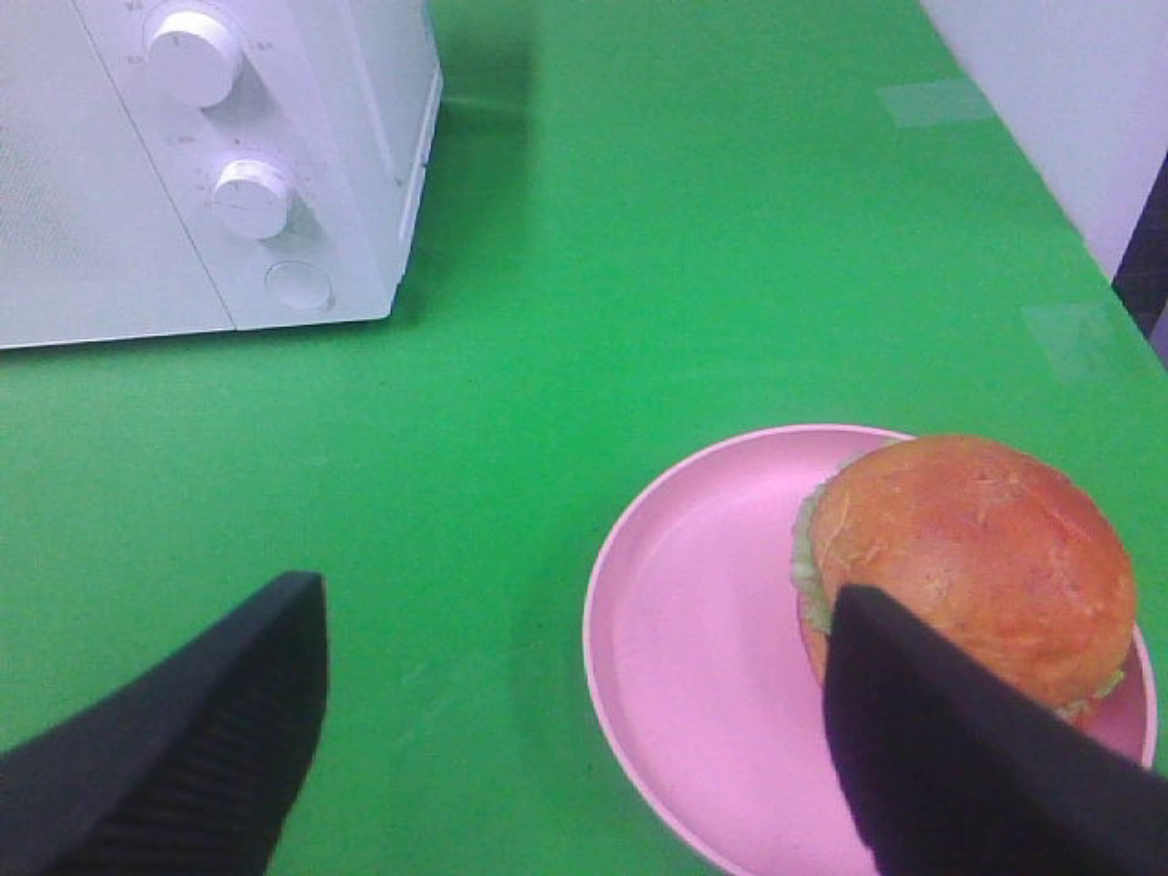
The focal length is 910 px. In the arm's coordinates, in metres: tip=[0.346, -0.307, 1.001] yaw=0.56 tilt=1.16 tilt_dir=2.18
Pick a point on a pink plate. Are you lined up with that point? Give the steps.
Pink plate: pixel (712, 639)
Spot straight below the gripper: below the image
Offset right in the image ~ 0.036 m
Offset up in the image ~ 0.138 m
Image right, in the arm's axes = (cos(yaw), sin(yaw)) = (cos(0.56), sin(0.56)) = (0.847, 0.531)
Image up, in the arm's axes = (-sin(yaw), cos(yaw)) = (-0.531, 0.847)
Move = offset right * image right + offset up * image up = 0.036 * (0.847, 0.531) + 0.138 * (-0.531, 0.847) = (-0.043, 0.136) m
Target = tip + move = (0.346, -0.307) + (-0.043, 0.136) = (0.303, -0.171) m
Length of the move = sqrt((-0.043)**2 + 0.136**2) = 0.143 m
Lined up (within 0.02 m)? 0.143 >= 0.02, so no
